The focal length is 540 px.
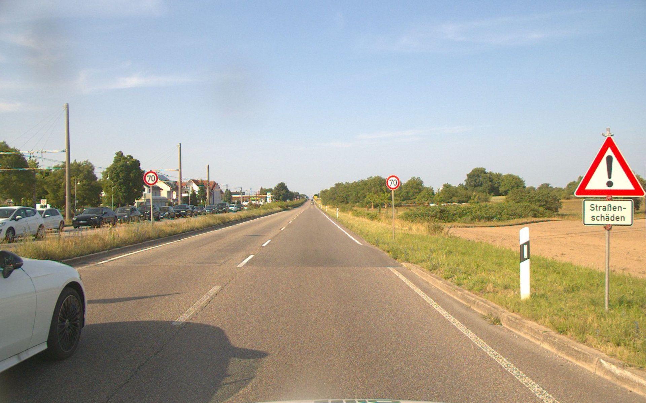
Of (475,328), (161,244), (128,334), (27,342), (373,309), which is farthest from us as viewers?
(161,244)

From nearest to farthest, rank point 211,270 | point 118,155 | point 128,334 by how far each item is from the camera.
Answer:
point 128,334 → point 211,270 → point 118,155

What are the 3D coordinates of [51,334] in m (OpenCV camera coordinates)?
(-2.50, 1.17, 4.90)

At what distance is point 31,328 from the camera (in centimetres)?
448

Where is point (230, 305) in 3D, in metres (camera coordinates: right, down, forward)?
(-1.48, 1.55, 8.25)

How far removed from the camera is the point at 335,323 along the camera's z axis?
7.13 m

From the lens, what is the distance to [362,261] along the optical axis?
1474 cm

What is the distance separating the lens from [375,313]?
781 centimetres

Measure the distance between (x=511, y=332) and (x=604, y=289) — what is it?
2770 mm

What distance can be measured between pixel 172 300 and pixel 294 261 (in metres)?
6.05

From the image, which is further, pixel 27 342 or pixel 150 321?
pixel 150 321

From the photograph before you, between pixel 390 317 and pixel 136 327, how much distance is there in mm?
3313

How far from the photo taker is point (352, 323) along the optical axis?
280 inches

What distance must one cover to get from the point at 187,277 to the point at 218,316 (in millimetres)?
3915

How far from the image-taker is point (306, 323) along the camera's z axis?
721cm

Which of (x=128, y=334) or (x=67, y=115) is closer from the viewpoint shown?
(x=128, y=334)

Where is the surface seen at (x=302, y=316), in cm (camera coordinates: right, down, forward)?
(-36, 156, 751)

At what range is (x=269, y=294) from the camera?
9.26m

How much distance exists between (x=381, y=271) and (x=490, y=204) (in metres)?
61.9

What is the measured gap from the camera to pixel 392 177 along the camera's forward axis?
22916 mm

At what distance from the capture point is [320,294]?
9.33 metres

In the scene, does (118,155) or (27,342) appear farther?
(118,155)

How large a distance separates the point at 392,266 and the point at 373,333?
686cm
